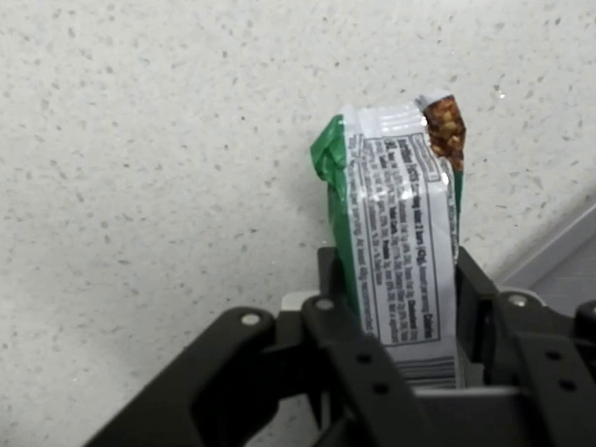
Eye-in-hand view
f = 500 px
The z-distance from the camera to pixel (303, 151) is 200 millimetres.
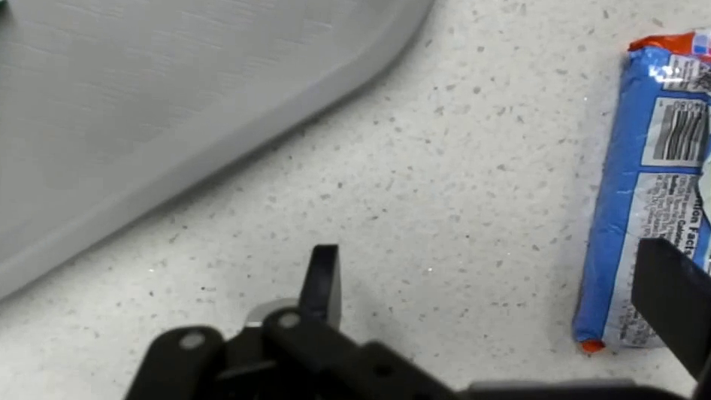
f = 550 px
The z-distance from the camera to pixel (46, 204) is 211 millimetres.
